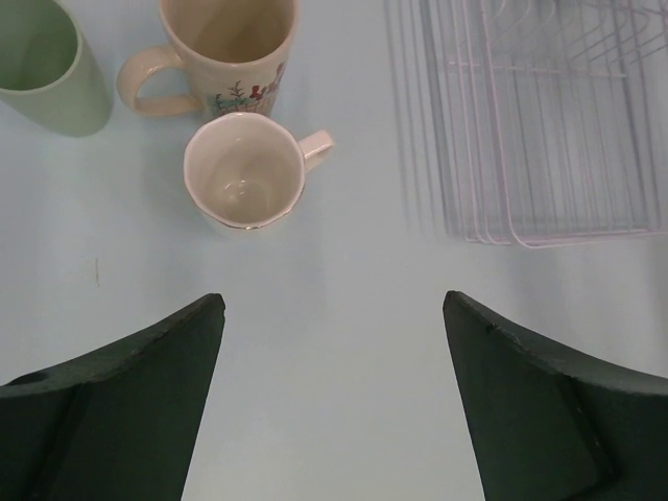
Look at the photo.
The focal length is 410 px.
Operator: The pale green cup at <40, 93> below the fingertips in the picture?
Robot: no
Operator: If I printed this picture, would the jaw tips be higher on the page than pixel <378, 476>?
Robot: yes
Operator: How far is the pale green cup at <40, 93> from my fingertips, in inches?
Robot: 10.2
